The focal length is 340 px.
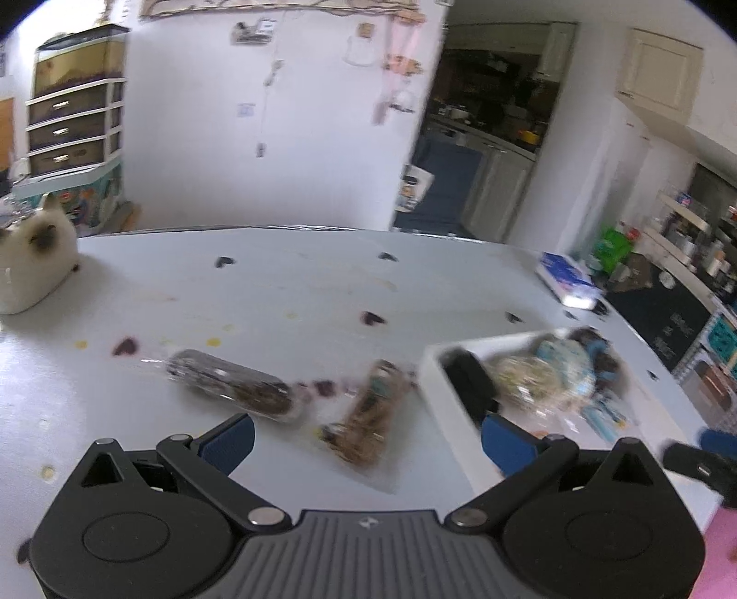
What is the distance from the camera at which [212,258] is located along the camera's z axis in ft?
1.48

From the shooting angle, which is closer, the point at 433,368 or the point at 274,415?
the point at 274,415

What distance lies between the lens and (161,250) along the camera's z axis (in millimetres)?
440

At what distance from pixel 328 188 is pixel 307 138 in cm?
23.4

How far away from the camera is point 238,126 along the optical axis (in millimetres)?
1017

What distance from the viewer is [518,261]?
2.221ft

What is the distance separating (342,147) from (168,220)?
2.466 ft

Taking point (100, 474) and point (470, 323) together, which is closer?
point (100, 474)

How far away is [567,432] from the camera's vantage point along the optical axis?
33.5cm

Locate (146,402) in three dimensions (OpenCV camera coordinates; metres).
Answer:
(-0.201, 0.060, 0.263)

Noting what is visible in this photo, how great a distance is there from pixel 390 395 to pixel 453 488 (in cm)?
10.4

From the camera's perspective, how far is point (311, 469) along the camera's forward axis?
0.26 meters

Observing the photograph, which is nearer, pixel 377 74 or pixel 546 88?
pixel 377 74

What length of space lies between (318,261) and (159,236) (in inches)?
10.75

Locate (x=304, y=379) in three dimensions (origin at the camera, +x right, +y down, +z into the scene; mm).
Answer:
(-61, 42, 330)

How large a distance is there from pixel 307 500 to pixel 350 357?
166 mm

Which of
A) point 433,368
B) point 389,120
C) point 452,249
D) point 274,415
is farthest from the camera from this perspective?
point 389,120

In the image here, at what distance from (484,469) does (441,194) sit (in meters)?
1.52

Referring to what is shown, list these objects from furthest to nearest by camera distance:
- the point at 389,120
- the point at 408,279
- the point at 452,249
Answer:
the point at 389,120 > the point at 452,249 > the point at 408,279

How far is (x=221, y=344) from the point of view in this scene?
1.106 ft

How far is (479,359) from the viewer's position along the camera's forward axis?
37.0 cm

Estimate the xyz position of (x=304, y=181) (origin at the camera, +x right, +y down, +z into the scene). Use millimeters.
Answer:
(-249, -612, 1247)

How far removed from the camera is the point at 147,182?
3.351 feet
